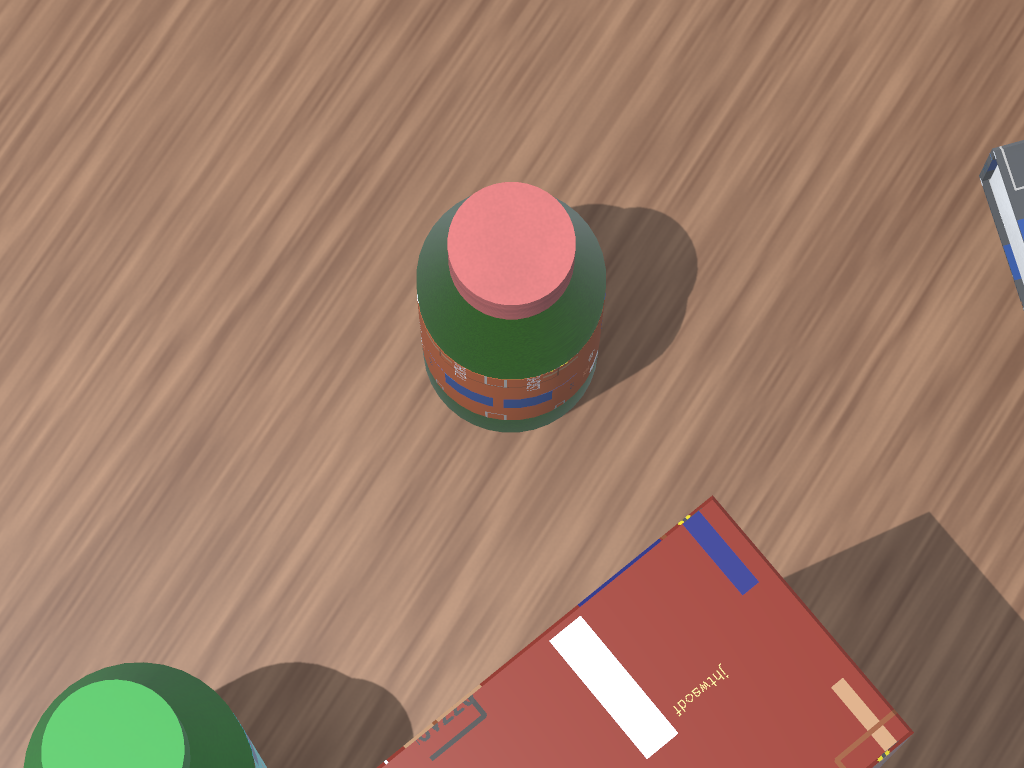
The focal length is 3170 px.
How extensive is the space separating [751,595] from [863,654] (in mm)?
179

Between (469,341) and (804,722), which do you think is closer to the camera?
(804,722)

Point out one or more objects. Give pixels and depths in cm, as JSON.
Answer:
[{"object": "bottle", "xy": [510, 307], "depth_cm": 73.9}]

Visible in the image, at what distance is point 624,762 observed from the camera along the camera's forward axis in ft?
2.09

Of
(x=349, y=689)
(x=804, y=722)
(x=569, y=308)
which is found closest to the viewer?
(x=804, y=722)

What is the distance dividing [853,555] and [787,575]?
0.71 inches

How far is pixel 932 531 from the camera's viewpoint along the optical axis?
825mm

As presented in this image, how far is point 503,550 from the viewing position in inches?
32.43

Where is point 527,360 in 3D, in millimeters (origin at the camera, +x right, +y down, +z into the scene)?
(4, -6, 762)

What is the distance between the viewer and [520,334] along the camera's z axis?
755 millimetres

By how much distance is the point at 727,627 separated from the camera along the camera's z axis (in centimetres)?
64.4

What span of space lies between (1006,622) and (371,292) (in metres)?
0.19

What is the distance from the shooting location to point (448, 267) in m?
0.76

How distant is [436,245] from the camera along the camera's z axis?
0.76 m

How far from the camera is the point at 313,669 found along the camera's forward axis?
2.678 ft

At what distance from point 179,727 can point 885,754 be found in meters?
0.15

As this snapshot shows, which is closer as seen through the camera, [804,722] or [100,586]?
[804,722]

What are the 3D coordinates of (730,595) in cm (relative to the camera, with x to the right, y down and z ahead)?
(4.4, 4.3, 64.6)
